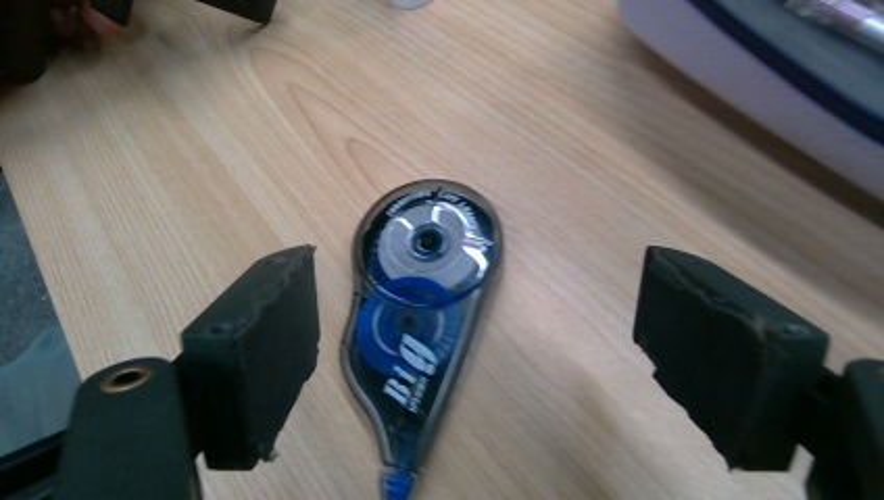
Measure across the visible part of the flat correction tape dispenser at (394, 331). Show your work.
Real span ≈ 3.7 cm
Edge pixels: (348, 317), (465, 355)
Span in the image = √((465 - 348)² + (355 - 317)²) = 123 px
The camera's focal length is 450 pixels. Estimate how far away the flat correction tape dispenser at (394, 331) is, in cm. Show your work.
Distance from the camera = focal length × real span / span in the image = 450 × 3.7 / 123 = 13.5 cm
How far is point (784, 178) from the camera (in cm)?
15.4
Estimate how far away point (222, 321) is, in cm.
6.8
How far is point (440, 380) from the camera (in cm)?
12.6
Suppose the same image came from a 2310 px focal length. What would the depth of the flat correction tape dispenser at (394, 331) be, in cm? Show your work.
Distance from the camera = focal length × real span / span in the image = 2310 × 3.7 / 123 = 69.5 cm
